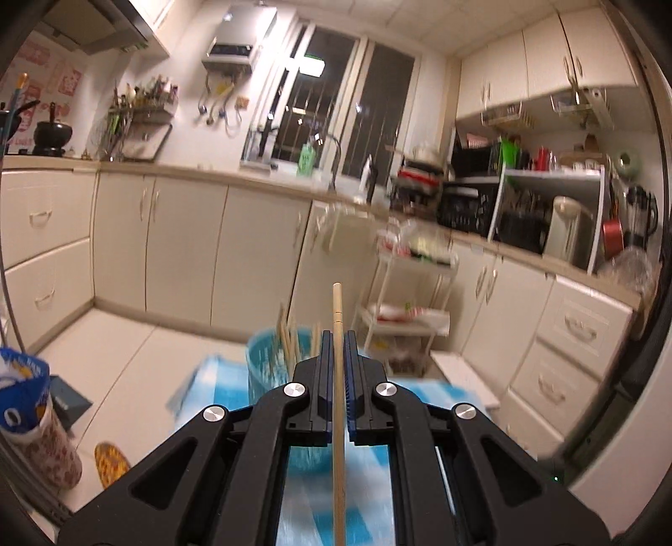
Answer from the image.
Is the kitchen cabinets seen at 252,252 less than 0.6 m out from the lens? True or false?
False

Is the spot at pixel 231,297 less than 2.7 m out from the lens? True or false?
True

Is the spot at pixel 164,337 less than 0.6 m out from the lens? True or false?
False

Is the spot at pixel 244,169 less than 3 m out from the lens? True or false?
True

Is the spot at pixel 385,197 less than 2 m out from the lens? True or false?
True

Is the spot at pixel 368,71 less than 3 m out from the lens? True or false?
True

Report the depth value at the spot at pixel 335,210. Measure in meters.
About 1.01 m

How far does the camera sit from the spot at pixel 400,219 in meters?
About 1.11 m

